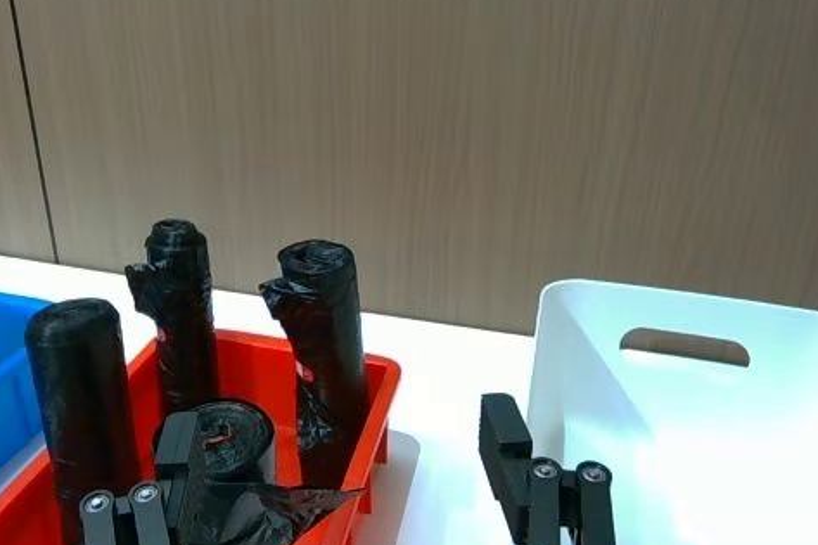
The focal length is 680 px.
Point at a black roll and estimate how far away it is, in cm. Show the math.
Location: (73, 339)
Endpoints: (47, 445), (134, 432)
Size in the image = √((134 − 47)² + (445 − 432)²) = 88 px
Physical size ≈ 4.2 cm
Distance from the camera = focal length × physical size ÷ size in the image = 680 × 4.2 ÷ 88 = 32.5 cm
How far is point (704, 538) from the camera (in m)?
0.40
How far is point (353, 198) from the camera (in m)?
0.62
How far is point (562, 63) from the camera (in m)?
0.52
